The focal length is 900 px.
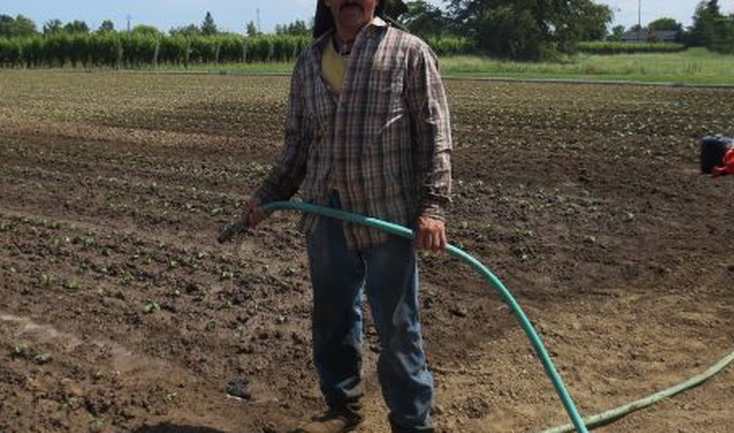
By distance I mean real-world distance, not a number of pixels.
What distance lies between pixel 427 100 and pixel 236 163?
8.43m

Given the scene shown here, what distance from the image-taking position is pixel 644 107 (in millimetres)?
19863

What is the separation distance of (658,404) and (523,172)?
22.1ft

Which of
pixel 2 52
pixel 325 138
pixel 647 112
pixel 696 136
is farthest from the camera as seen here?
pixel 2 52

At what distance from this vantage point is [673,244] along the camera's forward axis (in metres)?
7.71

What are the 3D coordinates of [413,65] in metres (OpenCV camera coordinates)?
(0.18, -0.59, 3.55)

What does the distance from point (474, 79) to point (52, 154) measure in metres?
22.0

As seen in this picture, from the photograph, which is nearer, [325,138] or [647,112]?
[325,138]

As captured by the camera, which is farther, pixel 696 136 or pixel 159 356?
pixel 696 136

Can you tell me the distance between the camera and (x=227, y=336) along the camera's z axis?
534cm

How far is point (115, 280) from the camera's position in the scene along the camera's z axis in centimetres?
635

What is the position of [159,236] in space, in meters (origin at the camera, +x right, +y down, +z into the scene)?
(-1.79, 0.18, 7.68)

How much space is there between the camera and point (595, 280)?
6.72 metres

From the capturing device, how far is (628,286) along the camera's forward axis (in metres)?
6.59

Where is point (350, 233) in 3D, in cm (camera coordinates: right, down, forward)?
(-7, 7, 363)

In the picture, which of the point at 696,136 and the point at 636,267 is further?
the point at 696,136

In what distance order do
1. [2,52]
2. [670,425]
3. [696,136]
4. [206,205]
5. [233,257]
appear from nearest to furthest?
[670,425], [233,257], [206,205], [696,136], [2,52]

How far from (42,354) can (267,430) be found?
1.53m

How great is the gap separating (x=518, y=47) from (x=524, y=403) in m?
52.5

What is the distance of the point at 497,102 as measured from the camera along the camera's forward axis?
70.4ft

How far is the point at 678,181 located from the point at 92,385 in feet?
25.2

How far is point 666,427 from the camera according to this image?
4.33 meters

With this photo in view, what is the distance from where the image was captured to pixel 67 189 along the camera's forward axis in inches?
388
